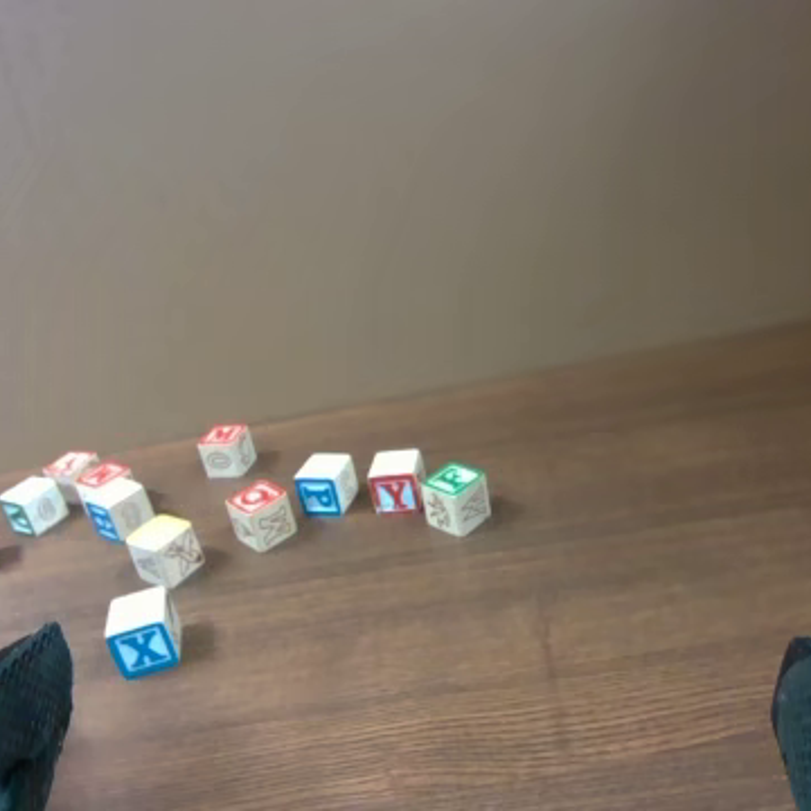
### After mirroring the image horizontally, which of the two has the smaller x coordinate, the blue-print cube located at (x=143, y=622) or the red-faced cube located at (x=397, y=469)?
The red-faced cube

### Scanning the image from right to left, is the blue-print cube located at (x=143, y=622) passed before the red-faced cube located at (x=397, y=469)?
No

